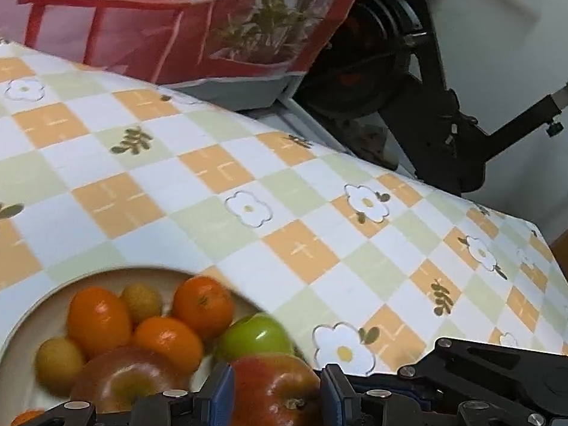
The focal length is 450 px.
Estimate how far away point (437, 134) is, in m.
1.247
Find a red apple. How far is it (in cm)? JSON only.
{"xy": [126, 383], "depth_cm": 18.6}
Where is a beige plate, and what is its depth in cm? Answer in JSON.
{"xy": [12, 344], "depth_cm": 20.5}
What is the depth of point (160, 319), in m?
0.248
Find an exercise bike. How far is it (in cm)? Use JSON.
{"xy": [452, 104], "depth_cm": 107.8}
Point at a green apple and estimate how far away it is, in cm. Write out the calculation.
Position in the image: (254, 338)
Edge pixels: (218, 340), (287, 333)
Size in the image = √((287 − 218)² + (340 − 333)²) = 69 px
Real size ≈ 4.0 cm
Depth = focal length × real size ÷ size in the image = 450 × 4.0 ÷ 69 = 26.1 cm
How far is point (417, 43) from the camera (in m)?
1.176
